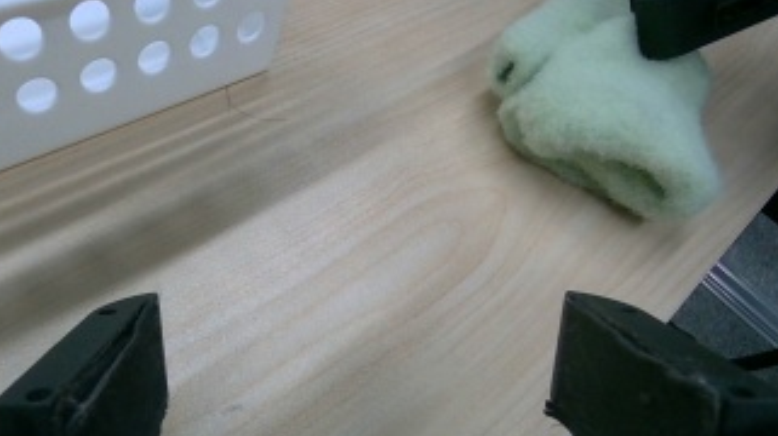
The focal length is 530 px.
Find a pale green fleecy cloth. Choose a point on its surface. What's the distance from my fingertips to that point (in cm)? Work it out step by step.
Where the fingertips would meet: pixel (364, 318), depth ≈ 11.4 cm
Pale green fleecy cloth: pixel (599, 112), depth ≈ 15.7 cm
Ahead = object depth - fingertip depth = 15.7 - 11.4 = 4.3 cm
Right of the fingertips ≈ 7.4 cm
Down from the fingertips ≈ -5.9 cm
Total distance = sqrt(ahead^2 + right^2 + down^2) = sqrt(4.3^2 + 7.4^2 + (-5.9)^2) = 10.4 cm
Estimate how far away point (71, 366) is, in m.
0.07
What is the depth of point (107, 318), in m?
0.08
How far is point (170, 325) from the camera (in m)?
0.12
